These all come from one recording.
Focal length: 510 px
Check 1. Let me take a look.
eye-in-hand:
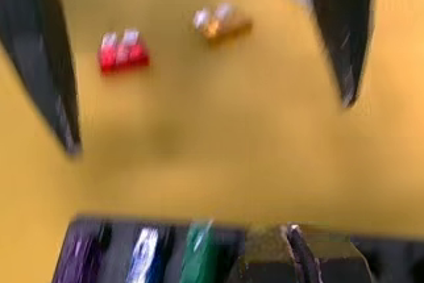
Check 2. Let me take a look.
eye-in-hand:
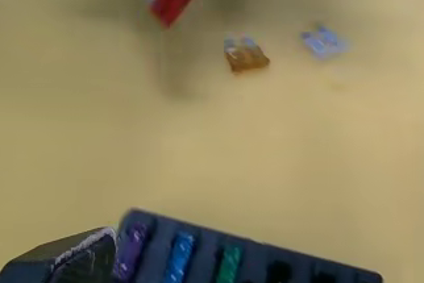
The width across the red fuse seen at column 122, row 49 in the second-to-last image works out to 2cm.
